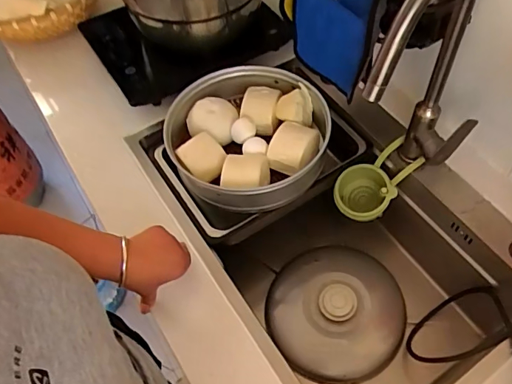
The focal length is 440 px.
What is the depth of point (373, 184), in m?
0.759
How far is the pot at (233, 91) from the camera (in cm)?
77.4
